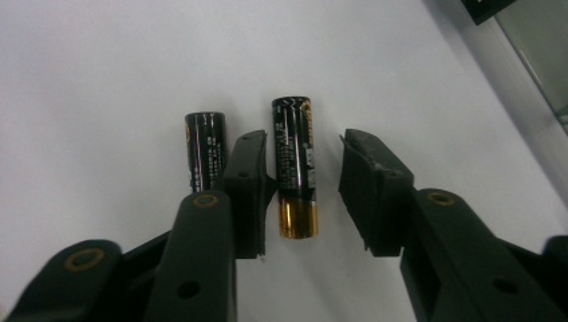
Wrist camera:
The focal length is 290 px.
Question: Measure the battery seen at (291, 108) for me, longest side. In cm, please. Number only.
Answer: 4.9

